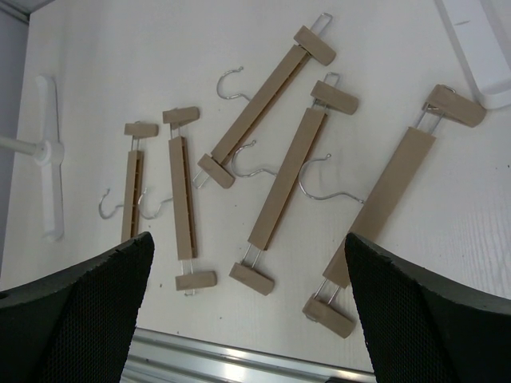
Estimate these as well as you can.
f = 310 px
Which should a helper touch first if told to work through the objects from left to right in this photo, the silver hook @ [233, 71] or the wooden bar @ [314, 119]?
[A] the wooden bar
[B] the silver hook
[B]
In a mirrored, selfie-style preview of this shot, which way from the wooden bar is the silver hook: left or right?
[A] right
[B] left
[A]
